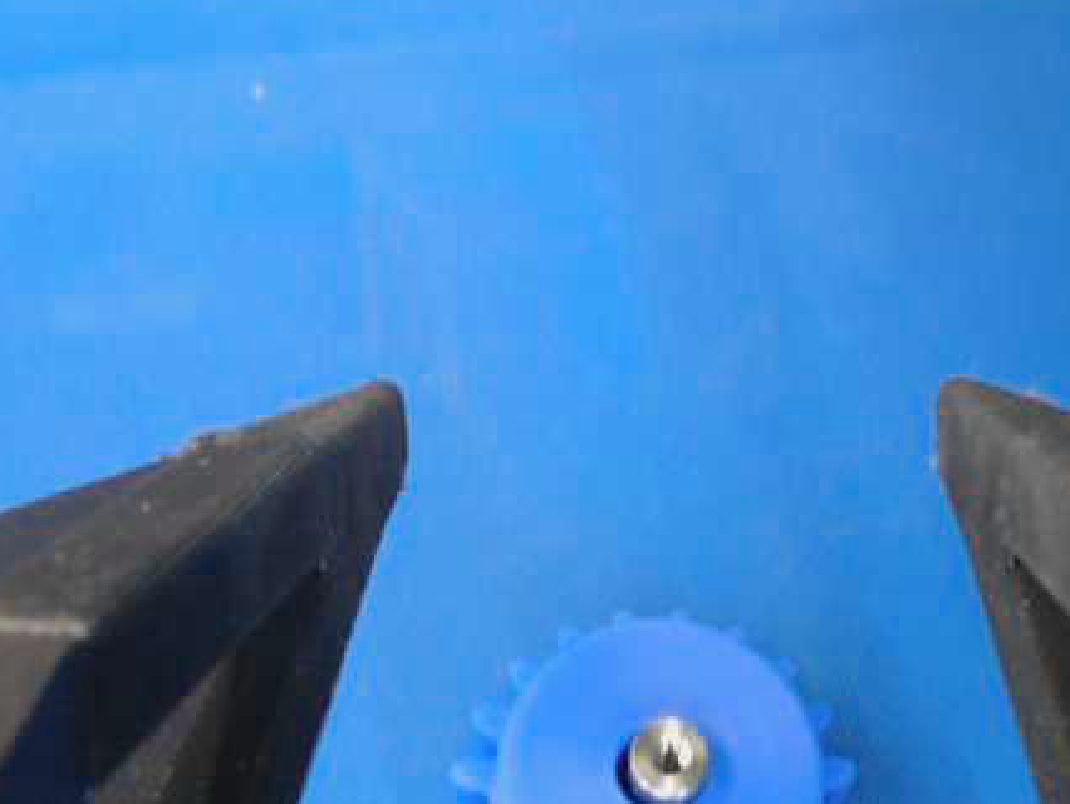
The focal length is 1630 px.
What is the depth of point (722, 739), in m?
0.242
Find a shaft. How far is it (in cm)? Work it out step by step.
Pixel: (666, 762)
Endpoints: (626, 763), (709, 763)
Span in pixels = 709 - 626 = 83 px
Real span ≈ 1.2 cm
Distance from the camera = focal length * real span / span in pixels = 1630 * 1.2 / 83 = 23.6 cm
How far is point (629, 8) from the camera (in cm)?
38.9
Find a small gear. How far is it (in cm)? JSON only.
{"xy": [556, 762], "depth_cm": 23.9}
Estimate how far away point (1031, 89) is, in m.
0.381
